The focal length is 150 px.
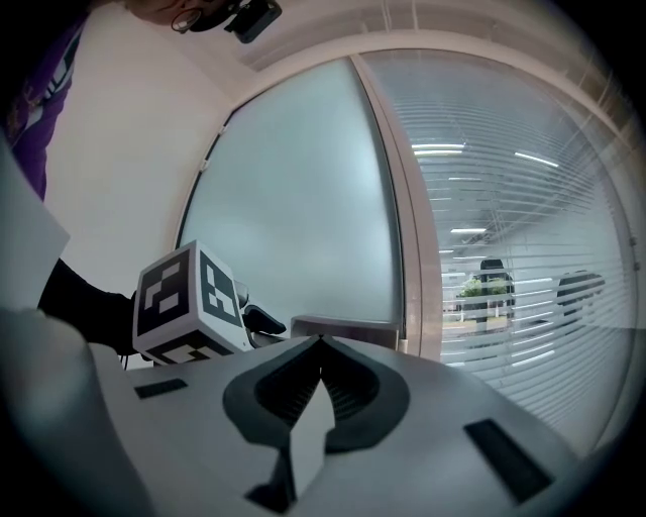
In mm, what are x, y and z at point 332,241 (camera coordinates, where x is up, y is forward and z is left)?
(35, 306, -17)

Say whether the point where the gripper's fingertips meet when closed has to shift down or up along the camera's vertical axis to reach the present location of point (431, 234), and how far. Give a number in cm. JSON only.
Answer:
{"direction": "up", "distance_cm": 9.2}

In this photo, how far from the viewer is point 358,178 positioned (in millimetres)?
315

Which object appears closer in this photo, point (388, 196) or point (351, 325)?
point (351, 325)

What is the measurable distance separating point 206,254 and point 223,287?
0.099ft

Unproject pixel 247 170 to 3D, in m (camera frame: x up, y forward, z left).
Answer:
(0.328, 0.481, 0.282)

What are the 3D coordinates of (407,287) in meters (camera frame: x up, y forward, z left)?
(-0.042, 0.212, -0.125)

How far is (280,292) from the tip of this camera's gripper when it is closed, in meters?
0.238

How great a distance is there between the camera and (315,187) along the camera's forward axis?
351mm

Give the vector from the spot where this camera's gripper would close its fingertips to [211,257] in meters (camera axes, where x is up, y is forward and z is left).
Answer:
(0.054, 0.005, 0.088)

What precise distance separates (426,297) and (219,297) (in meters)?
0.249

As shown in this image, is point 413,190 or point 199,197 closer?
point 413,190

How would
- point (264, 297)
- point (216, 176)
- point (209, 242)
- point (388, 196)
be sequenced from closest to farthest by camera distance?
point (388, 196) → point (264, 297) → point (209, 242) → point (216, 176)

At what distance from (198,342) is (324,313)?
0.228 metres

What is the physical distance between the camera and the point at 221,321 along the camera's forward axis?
8.7cm

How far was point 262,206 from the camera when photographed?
402mm

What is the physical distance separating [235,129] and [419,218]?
3.522 feet

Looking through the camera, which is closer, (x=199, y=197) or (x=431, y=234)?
(x=431, y=234)

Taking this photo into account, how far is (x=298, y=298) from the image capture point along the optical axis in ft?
1.007

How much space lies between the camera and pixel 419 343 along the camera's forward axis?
0.612 feet

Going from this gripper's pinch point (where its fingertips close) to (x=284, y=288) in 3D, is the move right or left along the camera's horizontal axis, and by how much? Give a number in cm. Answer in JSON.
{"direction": "left", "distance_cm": 8.1}

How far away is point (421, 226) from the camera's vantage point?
22.1cm

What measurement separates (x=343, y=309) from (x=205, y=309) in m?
0.229

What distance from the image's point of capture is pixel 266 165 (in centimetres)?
44.4

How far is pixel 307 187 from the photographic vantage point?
0.360m

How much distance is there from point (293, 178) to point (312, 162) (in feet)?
0.226

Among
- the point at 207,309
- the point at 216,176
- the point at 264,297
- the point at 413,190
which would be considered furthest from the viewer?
the point at 216,176
